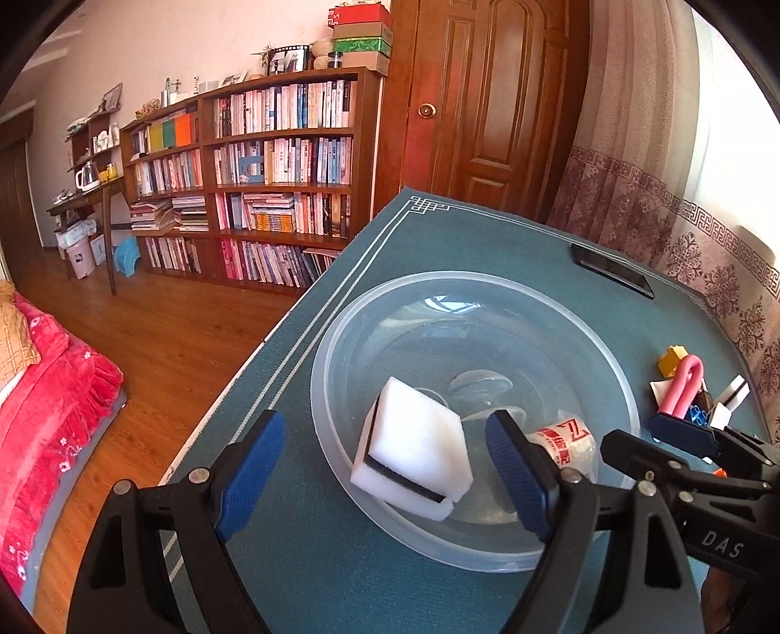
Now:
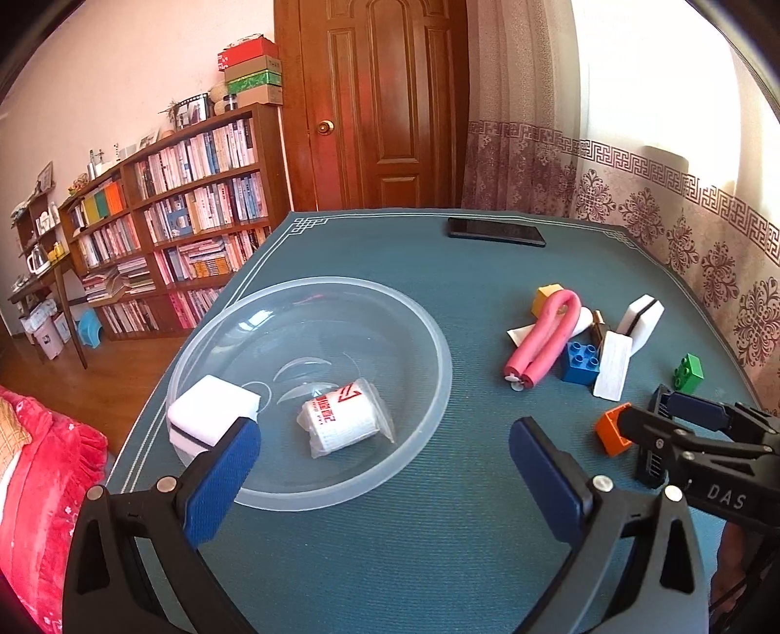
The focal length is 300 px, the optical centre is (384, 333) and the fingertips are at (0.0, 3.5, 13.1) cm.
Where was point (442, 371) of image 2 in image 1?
[633, 420]
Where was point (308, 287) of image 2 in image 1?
[481, 284]
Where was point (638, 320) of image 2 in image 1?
[734, 397]
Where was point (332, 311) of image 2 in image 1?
[502, 320]
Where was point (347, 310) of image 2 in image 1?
[519, 323]
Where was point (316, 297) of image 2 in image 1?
[489, 299]
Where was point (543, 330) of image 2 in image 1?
[679, 390]
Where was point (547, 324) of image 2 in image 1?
[682, 384]
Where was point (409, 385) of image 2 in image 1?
[592, 425]
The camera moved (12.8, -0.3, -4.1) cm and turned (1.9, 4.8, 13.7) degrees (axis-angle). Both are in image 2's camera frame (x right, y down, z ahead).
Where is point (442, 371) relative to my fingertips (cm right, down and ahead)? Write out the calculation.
In image 1: (633, 420)
Lens distortion: too large to triangulate
Estimated depth ~ 19.9 cm
Right of the camera = (x - centre x) * depth / focal length = (442 - 384) * 19.9 / 300 = 3.8 cm
Down from the camera = (y - centre y) * depth / focal length = (371 - 333) * 19.9 / 300 = 2.5 cm
Offset = (right, down, depth) - fingertips = (3.8, 2.5, 19.9) - (0.0, 3.5, 13.1) = (3.8, -1.0, 6.8) cm
Between the fingers? no
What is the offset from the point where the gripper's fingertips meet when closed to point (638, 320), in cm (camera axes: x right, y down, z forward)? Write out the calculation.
In image 1: (734, 397)
Lens distortion: too large to triangulate
Estimated depth ~ 20.9 cm
Right of the camera ~ 24.2 cm
Down from the camera ~ -1.3 cm
Offset = (right, down, depth) - fingertips = (24.2, -1.3, 20.9) - (0.0, 3.5, 13.1) = (24.2, -4.8, 7.8) cm
Between the fingers? no
